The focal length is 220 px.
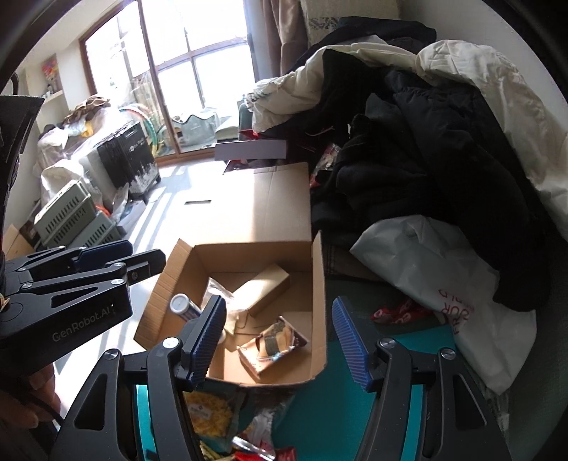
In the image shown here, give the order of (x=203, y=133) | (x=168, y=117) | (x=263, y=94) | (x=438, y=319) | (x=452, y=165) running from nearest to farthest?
1. (x=452, y=165)
2. (x=438, y=319)
3. (x=263, y=94)
4. (x=168, y=117)
5. (x=203, y=133)

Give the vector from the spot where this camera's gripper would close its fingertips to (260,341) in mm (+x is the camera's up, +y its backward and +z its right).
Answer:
(-121, -192, -32)

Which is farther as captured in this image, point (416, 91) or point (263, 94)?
point (263, 94)

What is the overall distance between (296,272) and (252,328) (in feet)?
0.458

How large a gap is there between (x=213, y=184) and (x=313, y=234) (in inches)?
52.54

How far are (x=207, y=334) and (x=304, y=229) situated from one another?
0.319 m

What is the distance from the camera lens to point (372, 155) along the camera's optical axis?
0.271 m

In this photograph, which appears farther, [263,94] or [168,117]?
[168,117]

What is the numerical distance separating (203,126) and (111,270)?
2616 millimetres

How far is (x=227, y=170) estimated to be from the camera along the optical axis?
0.690 meters

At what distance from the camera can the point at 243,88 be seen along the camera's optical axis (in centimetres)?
220.0

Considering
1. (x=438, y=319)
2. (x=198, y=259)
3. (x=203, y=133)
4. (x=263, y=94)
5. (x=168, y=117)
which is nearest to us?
(x=438, y=319)

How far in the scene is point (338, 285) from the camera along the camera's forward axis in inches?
16.09

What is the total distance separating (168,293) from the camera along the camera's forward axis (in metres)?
0.324

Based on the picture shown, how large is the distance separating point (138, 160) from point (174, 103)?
5.308ft

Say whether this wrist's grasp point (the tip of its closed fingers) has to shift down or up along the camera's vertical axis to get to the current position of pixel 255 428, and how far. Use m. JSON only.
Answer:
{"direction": "down", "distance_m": 0.211}

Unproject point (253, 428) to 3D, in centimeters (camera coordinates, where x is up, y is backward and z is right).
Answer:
(-24.8, -21.0, -3.5)

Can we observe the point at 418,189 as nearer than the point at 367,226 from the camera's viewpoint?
Yes

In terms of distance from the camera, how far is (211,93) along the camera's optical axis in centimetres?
226.9

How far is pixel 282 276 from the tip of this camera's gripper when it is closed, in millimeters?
261

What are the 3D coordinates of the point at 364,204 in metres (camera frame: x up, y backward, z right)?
(0.057, -0.304, 0.124)

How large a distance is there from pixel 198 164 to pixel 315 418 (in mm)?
2094

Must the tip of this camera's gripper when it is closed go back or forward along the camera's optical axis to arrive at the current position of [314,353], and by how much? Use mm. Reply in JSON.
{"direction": "forward", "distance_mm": 106}

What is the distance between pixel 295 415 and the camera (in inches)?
9.89

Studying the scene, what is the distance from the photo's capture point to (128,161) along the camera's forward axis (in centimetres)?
129.6

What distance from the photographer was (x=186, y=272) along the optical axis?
15.02 inches

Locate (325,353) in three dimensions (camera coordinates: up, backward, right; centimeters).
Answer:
(-11.9, -21.0, 4.8)
